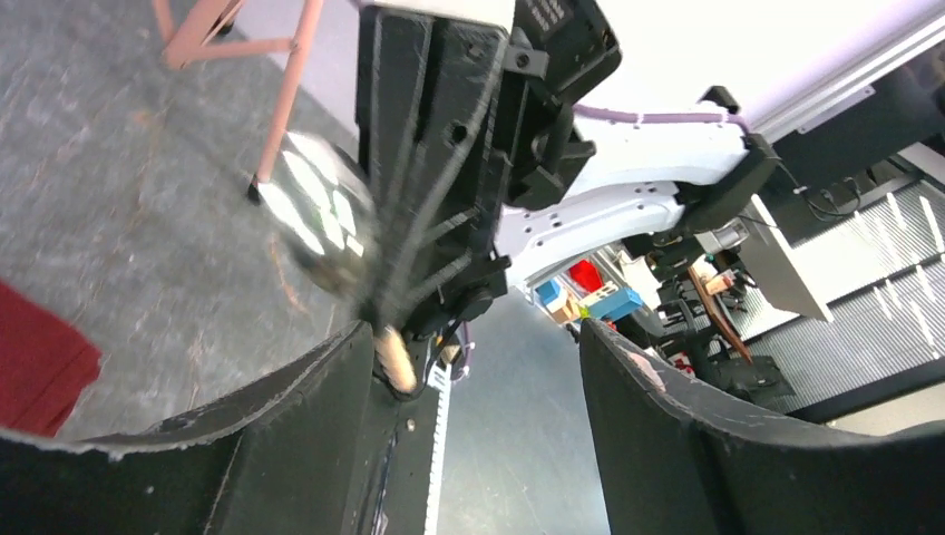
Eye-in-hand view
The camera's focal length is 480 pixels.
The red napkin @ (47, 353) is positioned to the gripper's left.
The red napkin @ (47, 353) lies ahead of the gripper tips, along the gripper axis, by 5.1 centimetres.
